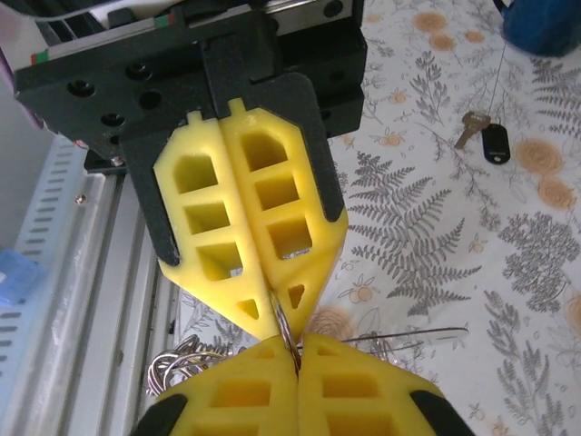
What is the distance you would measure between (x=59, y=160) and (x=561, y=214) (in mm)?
470

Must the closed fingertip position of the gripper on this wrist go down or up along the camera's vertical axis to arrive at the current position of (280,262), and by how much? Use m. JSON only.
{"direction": "up", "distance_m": 0.024}

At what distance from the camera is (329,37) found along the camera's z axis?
4.51 inches

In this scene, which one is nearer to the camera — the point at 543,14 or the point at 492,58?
the point at 543,14

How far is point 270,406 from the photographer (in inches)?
2.38

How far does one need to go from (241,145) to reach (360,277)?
0.21m

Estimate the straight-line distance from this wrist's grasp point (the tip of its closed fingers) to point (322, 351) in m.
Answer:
0.01

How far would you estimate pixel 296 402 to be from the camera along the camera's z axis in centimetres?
6.1

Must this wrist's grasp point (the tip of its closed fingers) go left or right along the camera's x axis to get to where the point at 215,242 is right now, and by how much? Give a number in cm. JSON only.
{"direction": "left", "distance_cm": 2.1}

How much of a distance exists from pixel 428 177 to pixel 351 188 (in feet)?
0.23

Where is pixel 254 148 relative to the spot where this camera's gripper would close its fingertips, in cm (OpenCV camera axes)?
(-1.2, -5.5, 0.4)

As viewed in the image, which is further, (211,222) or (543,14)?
(543,14)

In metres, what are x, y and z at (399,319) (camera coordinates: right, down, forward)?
(0.079, 0.075, 0.260)

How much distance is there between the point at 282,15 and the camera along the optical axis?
103mm

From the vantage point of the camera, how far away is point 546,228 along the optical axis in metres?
0.29

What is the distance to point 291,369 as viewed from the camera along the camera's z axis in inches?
2.85

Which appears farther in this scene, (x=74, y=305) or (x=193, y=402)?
(x=74, y=305)

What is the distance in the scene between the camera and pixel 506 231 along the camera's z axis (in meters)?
0.29

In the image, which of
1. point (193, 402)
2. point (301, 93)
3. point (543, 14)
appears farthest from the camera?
point (543, 14)

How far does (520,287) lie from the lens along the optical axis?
10.43 inches

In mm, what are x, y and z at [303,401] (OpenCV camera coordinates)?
(2, 32, 62)

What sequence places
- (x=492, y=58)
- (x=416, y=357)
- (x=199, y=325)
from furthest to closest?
(x=492, y=58) → (x=199, y=325) → (x=416, y=357)

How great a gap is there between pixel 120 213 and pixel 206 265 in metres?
0.27

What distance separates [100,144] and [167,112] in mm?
36

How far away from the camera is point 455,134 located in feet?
1.11

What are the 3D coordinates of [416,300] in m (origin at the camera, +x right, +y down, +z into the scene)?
(0.093, 0.062, 0.266)

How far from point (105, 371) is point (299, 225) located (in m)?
0.24
